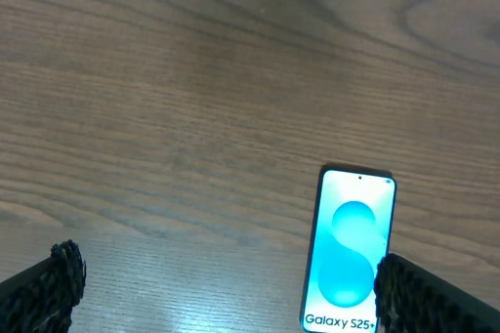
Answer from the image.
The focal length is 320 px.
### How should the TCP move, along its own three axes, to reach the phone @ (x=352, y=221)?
Move 12 cm right, 11 cm down and 18 cm forward.

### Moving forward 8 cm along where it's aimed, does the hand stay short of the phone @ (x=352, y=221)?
yes

